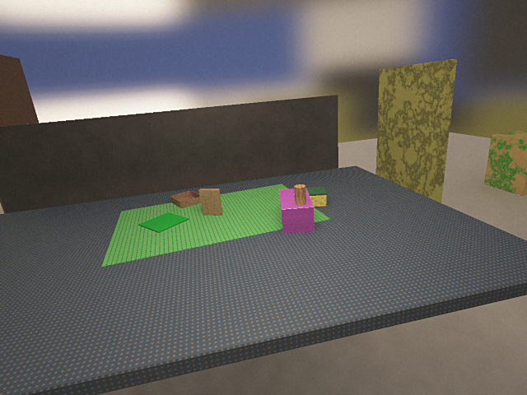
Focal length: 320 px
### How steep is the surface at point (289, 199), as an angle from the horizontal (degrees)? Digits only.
0

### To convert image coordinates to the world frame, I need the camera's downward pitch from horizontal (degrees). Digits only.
19

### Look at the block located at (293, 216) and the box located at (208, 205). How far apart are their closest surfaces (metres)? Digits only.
0.164

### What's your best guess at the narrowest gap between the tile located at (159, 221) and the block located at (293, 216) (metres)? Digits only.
0.257

